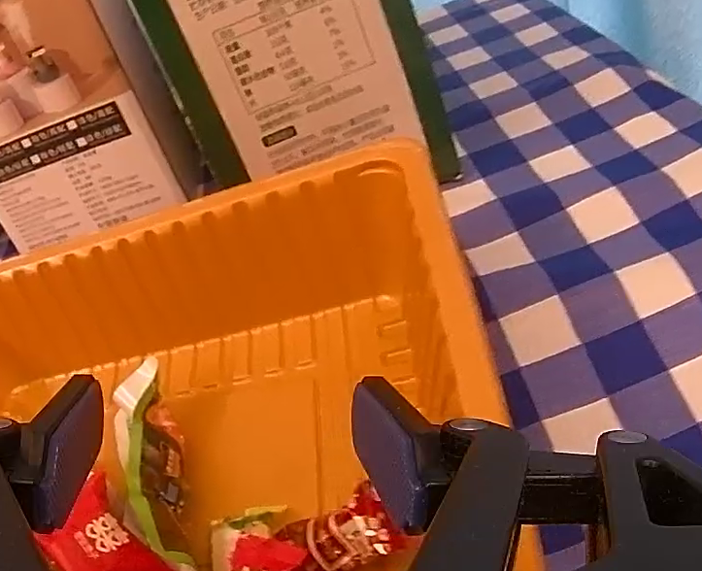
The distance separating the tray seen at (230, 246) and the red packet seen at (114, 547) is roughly 0.145 meters.
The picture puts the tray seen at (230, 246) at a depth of 0.327 meters.
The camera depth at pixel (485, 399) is 0.212 meters.
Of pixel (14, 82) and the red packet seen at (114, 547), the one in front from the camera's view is the red packet seen at (114, 547).
